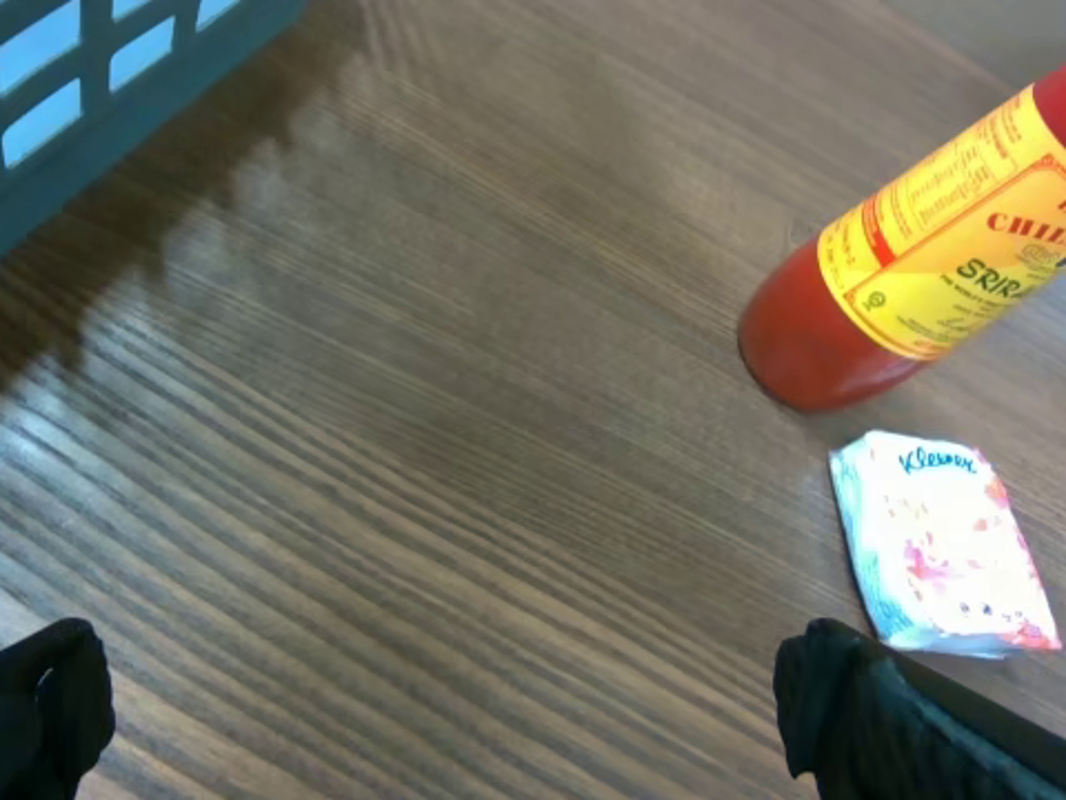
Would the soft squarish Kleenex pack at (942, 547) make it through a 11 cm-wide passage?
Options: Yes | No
Yes
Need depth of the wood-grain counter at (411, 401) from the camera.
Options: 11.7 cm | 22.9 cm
22.9 cm
